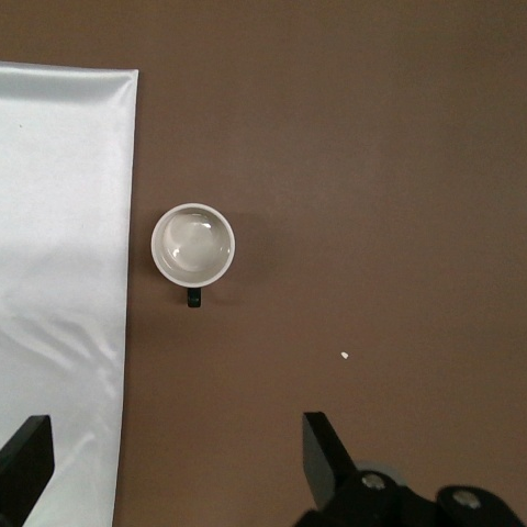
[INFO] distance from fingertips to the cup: 16.1 inches
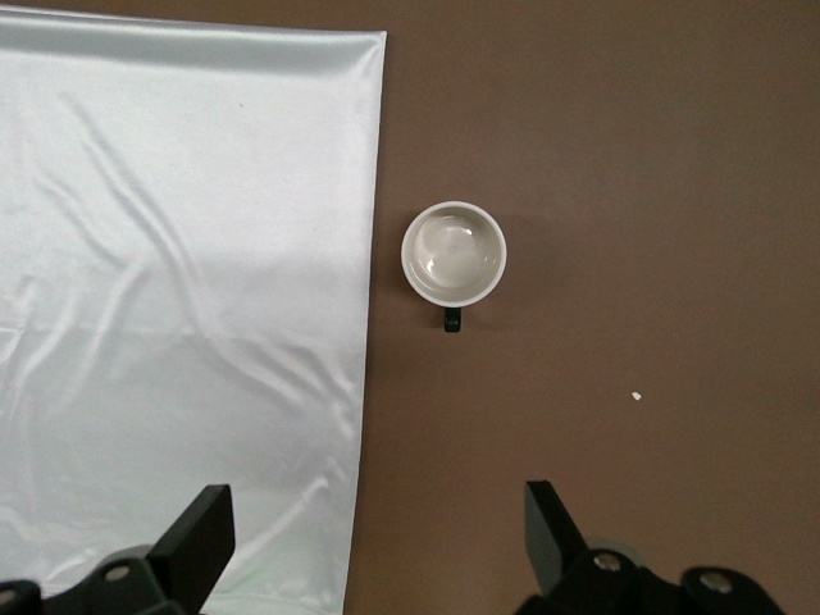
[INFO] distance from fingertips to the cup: 15.3 inches
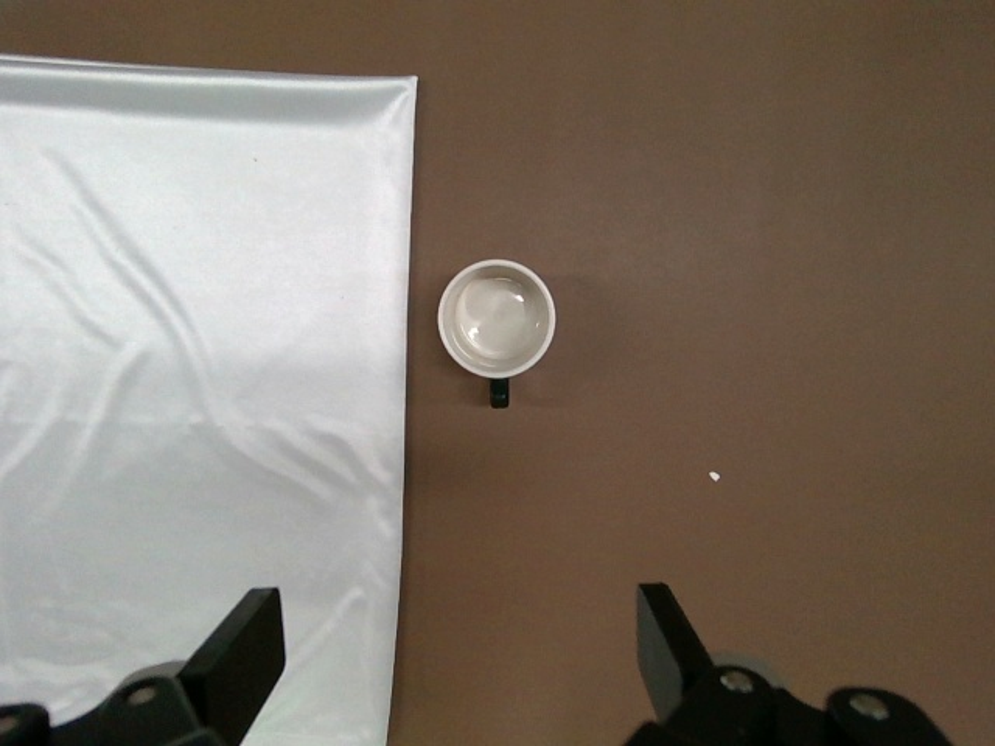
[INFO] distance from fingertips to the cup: 16.6 inches
